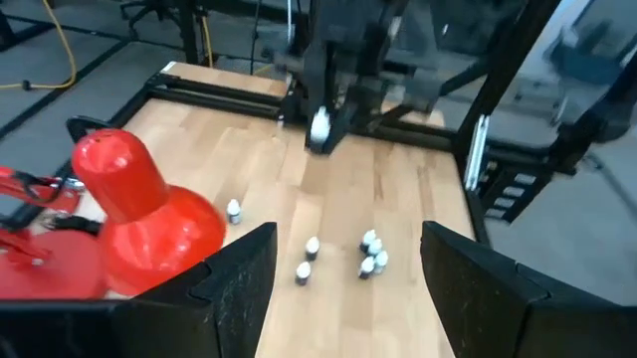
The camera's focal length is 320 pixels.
What depth does the camera see pixel (x=348, y=309) at, in feet? It's roughly 1.5 feet from the lens.
From the camera's point of view, is pixel (x=288, y=131) or pixel (x=121, y=73) farther away? Pixel (x=121, y=73) is the more distant one.
Find the distance between pixel (x=595, y=14) and the camera. I need it in feet. It's roughly 7.9 feet from the lens.
